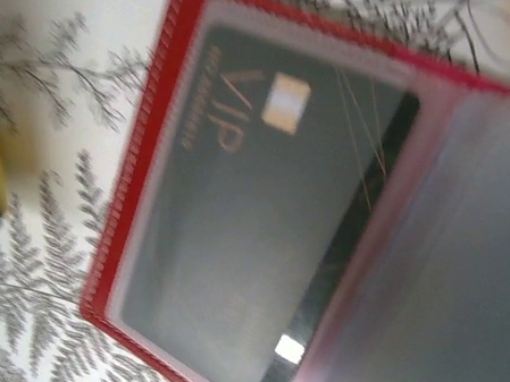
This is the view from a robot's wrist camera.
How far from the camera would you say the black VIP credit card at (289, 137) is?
0.107 m
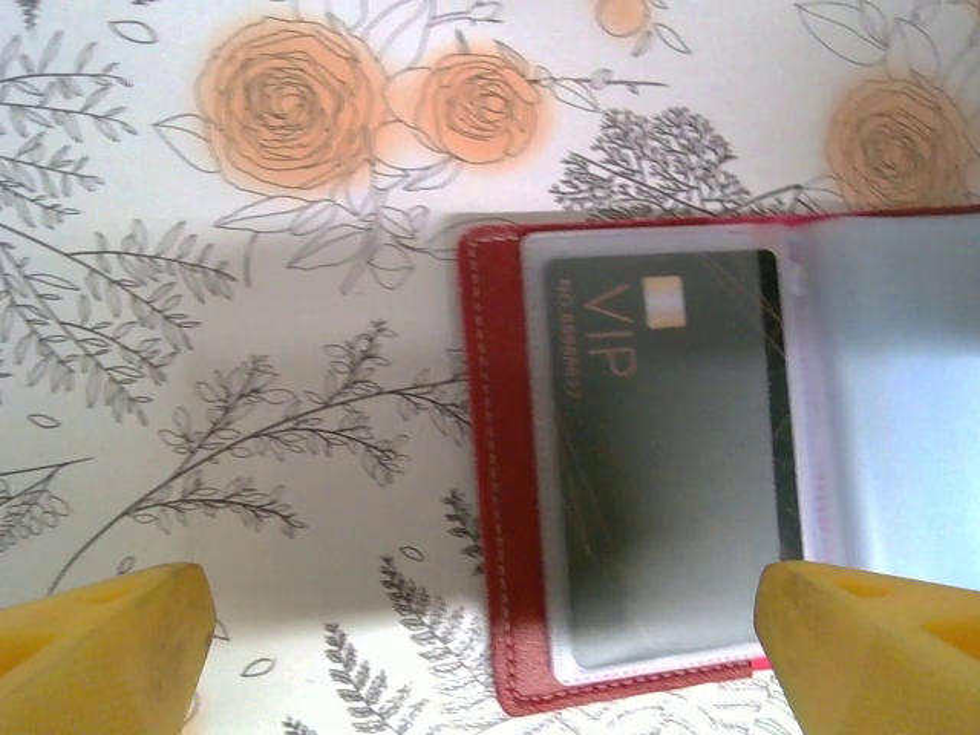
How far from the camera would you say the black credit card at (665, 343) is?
0.128 m
